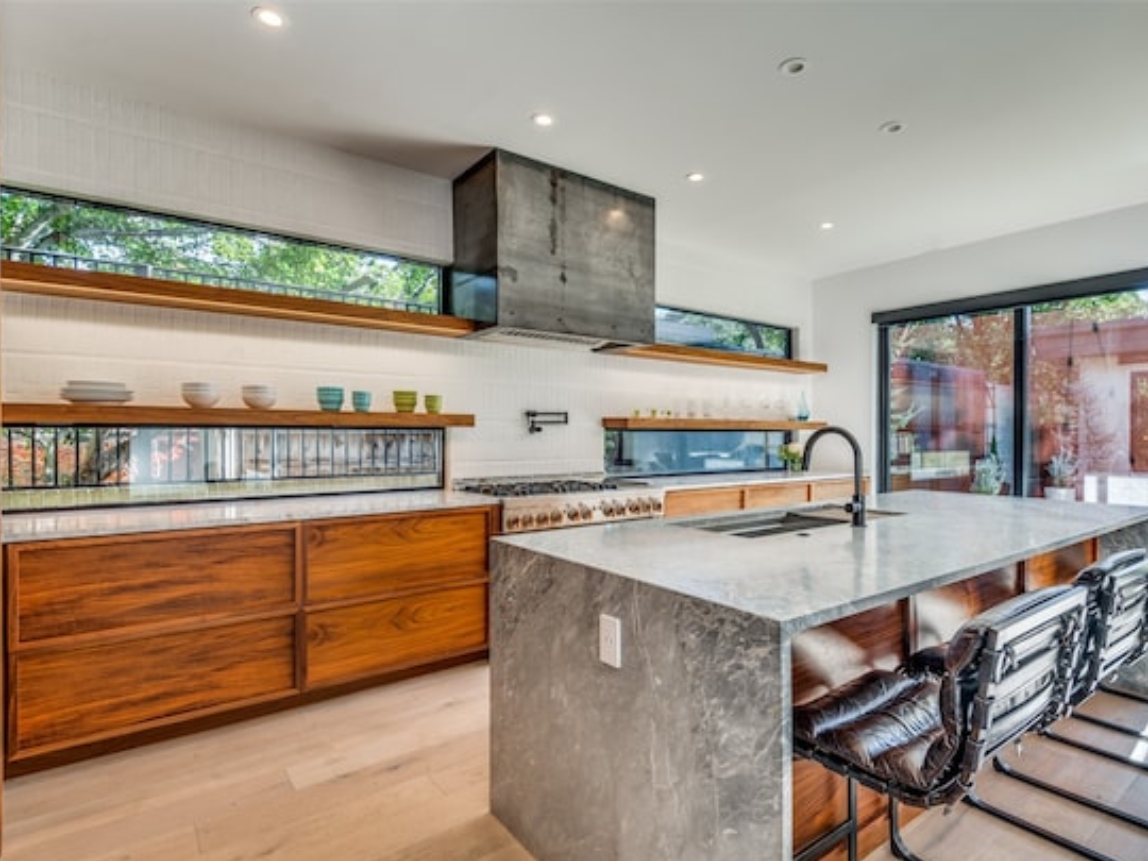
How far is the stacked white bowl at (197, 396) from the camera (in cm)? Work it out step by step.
Opposite edges: (180, 395), (219, 395)
Real size ≈ 17.6 cm
Size in the image = 219 - 180 = 39 px
Focal length ≈ 640 px
Depth = focal length * real size / size in the image = 640 * 17.6 / 39 = 288.8 cm
